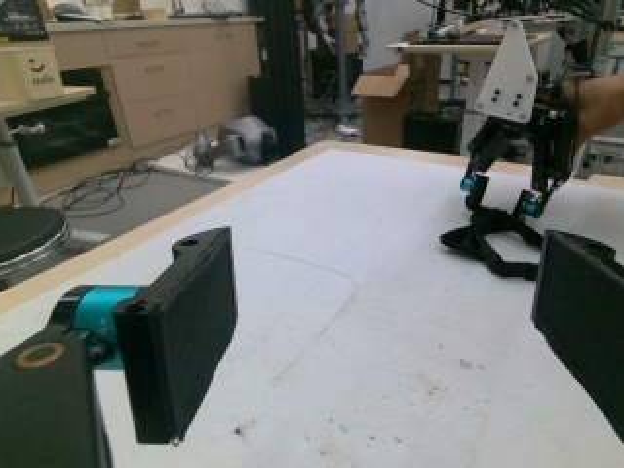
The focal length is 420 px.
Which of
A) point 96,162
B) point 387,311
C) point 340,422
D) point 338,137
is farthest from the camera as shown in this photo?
point 338,137

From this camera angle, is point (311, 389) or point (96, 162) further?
point (96, 162)

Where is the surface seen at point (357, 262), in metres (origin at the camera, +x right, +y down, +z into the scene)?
(0.043, 0.026, 0.389)

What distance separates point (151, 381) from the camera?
69 millimetres

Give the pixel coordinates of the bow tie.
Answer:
(490, 238)

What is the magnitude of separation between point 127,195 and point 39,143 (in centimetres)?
54.6

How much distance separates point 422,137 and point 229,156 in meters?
1.106

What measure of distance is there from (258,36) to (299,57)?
218.7cm

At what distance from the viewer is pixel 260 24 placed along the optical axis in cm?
337.5

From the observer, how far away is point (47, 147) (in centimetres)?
237.8

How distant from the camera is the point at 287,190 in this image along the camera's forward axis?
558 millimetres

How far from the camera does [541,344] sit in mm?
279

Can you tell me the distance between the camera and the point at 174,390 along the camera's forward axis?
0.071m

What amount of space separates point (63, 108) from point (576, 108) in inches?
103.22

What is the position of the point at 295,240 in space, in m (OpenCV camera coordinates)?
(-0.016, 0.007, 0.433)

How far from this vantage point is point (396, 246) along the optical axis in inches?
16.18

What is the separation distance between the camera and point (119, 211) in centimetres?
213.9

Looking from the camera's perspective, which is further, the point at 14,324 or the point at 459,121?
the point at 459,121
